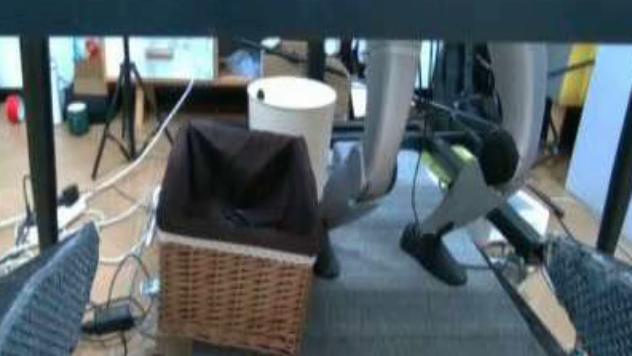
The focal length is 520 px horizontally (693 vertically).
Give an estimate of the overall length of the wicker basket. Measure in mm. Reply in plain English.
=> The span of the wicker basket along its longest direction is 286 mm.
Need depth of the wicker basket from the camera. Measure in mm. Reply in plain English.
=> In camera coordinates, the wicker basket has a depth of 1027 mm.
